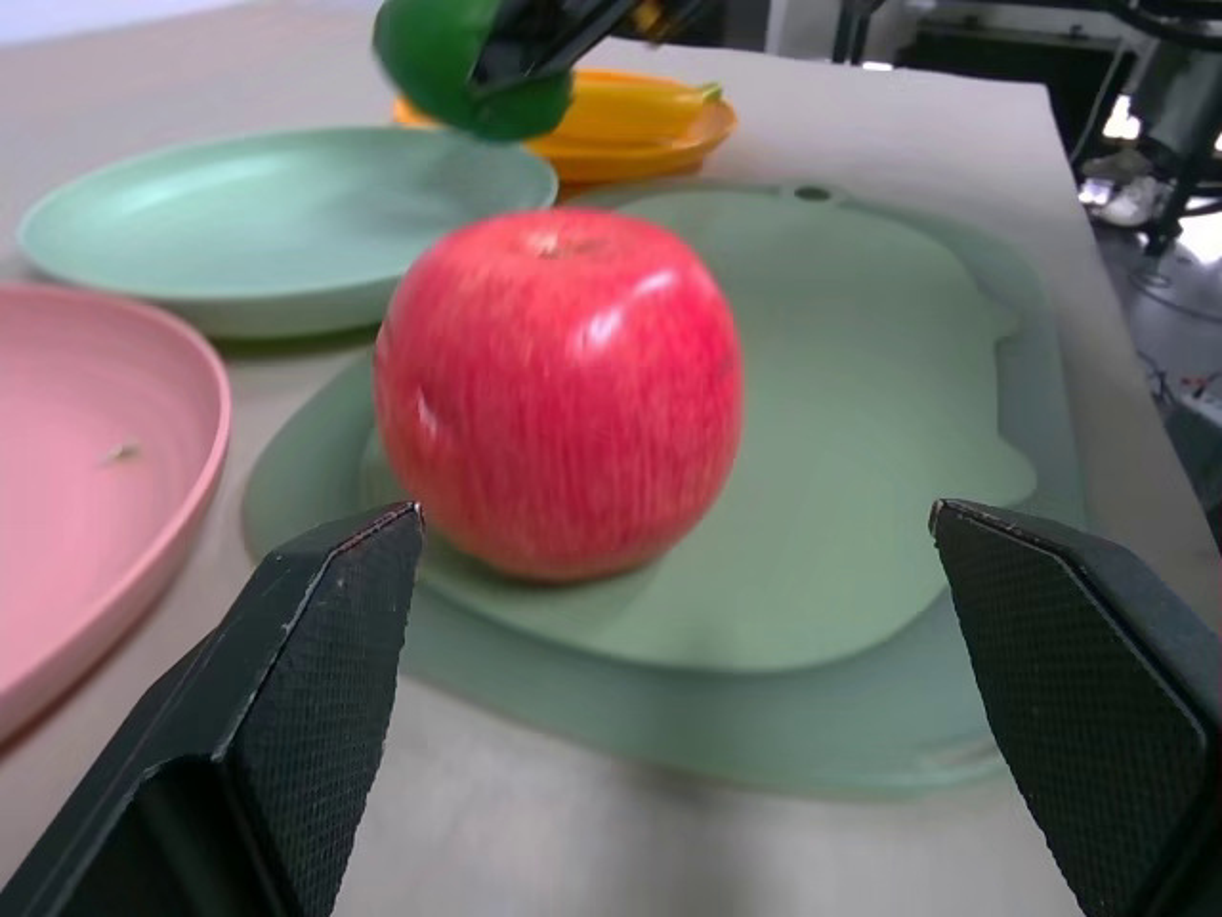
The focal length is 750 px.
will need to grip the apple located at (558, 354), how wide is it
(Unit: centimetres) 7.2
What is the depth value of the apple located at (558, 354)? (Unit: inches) 5.1
